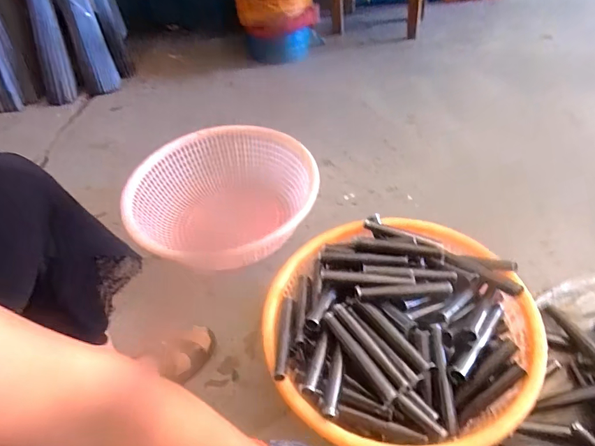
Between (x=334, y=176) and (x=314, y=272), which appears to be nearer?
(x=314, y=272)

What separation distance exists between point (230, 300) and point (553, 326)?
1.939 ft

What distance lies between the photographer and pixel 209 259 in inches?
30.40

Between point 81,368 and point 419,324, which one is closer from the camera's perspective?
point 81,368

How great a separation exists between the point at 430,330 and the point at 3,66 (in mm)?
1497

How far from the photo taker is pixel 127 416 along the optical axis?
0.302 metres

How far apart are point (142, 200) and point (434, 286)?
24.69 inches

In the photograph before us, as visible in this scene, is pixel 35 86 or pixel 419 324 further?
pixel 35 86

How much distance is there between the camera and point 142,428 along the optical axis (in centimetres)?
30.7

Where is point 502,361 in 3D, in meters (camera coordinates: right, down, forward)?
(0.279, 0.189, 0.534)

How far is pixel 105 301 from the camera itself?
50.1 centimetres

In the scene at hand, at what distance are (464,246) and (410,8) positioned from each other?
43.33 inches

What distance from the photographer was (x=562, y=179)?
0.966 meters

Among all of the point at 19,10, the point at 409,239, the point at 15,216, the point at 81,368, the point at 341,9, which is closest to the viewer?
the point at 81,368

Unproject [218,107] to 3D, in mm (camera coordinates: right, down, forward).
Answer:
(-270, -401, 1432)

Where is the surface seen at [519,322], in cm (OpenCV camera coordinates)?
(34.0, 15.2, 60.1)

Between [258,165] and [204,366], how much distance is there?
0.495m

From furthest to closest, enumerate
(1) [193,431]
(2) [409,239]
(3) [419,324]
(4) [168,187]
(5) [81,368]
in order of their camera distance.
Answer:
1. (4) [168,187]
2. (2) [409,239]
3. (3) [419,324]
4. (1) [193,431]
5. (5) [81,368]

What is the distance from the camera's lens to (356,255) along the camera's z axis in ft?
2.238

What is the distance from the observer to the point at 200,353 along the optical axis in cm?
71.5

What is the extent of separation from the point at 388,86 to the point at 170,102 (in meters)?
0.739

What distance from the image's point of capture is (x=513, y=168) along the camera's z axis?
102.2 cm

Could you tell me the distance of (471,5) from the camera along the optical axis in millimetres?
1674
